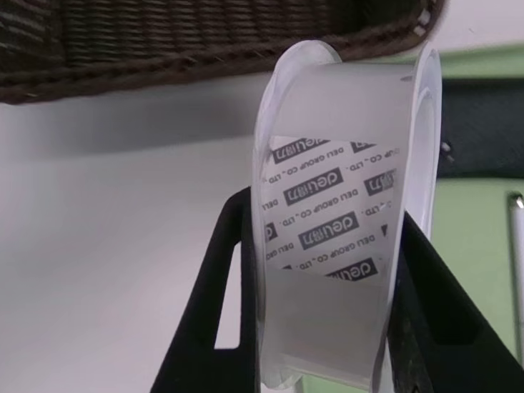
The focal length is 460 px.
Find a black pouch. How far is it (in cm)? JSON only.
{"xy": [497, 126], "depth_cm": 29.8}
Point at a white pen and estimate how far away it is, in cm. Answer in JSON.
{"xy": [523, 284], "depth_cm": 32.2}
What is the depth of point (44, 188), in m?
0.358
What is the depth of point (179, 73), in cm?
25.7
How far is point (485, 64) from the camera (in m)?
0.338
